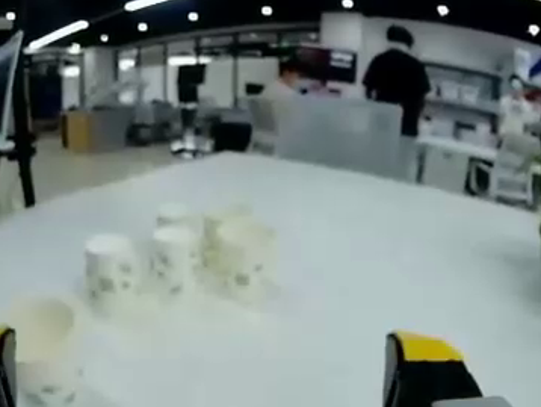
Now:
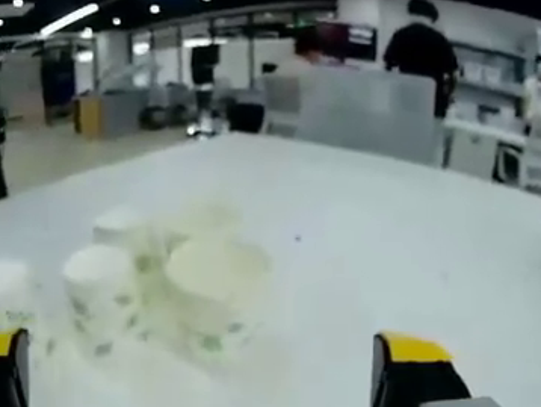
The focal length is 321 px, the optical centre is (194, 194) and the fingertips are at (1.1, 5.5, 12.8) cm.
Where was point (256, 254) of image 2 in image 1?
[255, 254]
